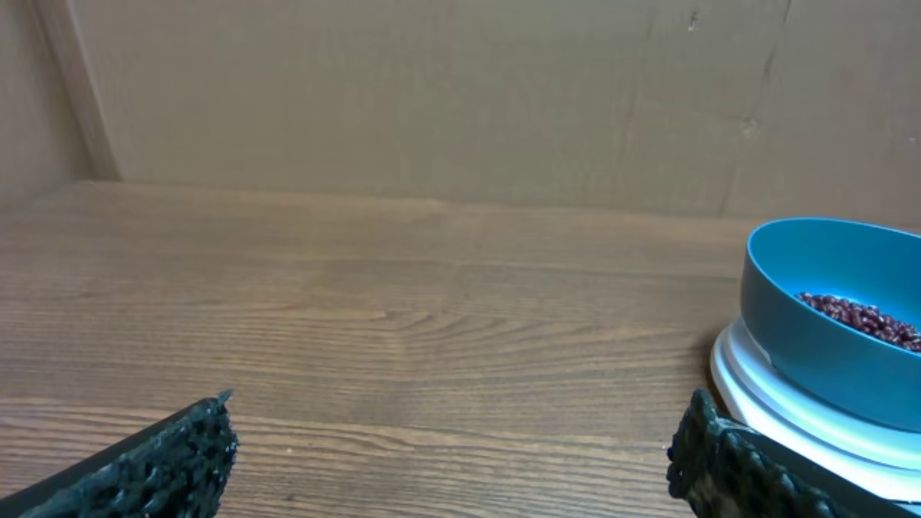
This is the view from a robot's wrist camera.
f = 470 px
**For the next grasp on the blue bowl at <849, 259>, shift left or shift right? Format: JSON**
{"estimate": "right"}

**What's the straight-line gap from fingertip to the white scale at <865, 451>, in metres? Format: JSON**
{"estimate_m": 0.290}

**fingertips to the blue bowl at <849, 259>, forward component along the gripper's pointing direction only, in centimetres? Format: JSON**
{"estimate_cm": 24.8}

